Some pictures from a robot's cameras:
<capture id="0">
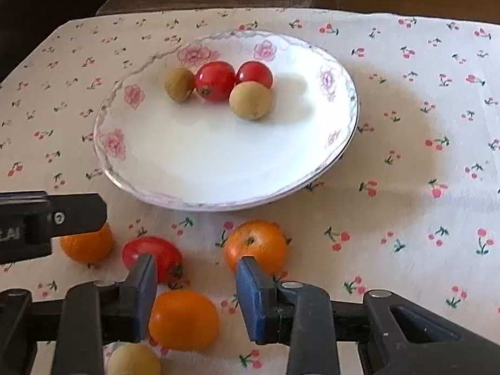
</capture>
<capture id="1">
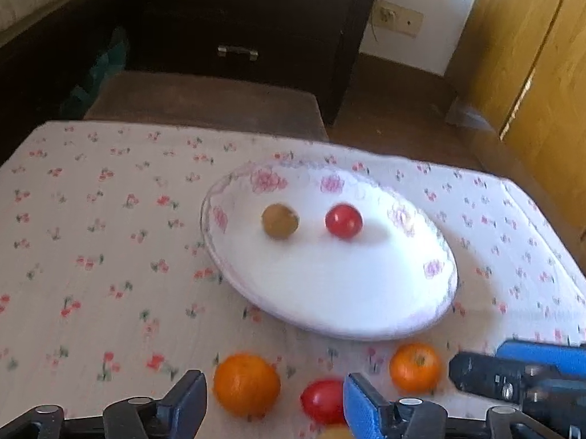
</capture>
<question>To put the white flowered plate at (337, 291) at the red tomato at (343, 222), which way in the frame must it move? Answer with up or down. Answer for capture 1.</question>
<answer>up</answer>
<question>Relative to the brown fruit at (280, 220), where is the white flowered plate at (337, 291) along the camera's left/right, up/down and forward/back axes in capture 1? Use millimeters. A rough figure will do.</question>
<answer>right by 39 mm, down by 52 mm and back by 18 mm</answer>
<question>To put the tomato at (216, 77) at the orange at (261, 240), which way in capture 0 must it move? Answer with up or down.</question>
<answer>down</answer>
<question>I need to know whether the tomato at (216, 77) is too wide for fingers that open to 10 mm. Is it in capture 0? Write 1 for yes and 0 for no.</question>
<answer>1</answer>
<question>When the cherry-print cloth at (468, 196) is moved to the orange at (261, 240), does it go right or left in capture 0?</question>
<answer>left</answer>
